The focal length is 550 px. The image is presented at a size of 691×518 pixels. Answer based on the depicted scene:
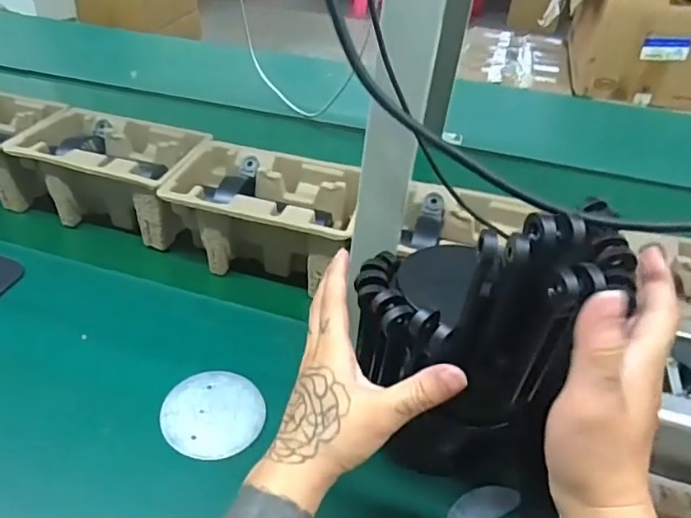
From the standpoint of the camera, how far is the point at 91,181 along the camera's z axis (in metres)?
0.671

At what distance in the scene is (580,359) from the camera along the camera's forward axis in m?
0.282

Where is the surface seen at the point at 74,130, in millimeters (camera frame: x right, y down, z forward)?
(-366, -173, 705)

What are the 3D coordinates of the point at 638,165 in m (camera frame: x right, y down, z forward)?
(0.550, -0.176, 1.108)

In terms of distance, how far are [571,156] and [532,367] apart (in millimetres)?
945

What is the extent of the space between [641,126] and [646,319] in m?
1.100

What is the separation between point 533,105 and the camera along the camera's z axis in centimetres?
131.5

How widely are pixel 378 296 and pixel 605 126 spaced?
110.7 centimetres

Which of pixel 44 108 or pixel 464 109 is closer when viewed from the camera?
pixel 44 108

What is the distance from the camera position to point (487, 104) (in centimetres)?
129.3

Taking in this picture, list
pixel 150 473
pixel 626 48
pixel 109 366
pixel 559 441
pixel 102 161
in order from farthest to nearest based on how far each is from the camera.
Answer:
pixel 626 48, pixel 102 161, pixel 109 366, pixel 150 473, pixel 559 441

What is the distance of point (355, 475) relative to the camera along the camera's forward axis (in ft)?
1.548

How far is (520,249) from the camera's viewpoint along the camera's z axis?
0.989 feet

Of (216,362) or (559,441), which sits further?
(216,362)

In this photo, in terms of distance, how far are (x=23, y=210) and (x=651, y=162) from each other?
1.109 metres

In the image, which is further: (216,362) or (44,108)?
(44,108)

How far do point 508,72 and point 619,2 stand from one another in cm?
36.4

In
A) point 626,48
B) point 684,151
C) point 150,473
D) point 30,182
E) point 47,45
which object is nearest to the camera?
point 150,473

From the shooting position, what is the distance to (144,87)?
3.755 ft

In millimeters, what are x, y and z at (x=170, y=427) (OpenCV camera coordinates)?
(-158, 151, 476)

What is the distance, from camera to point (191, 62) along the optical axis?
1197 millimetres

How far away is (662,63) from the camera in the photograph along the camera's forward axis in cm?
159.9

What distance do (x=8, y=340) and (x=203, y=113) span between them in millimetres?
748
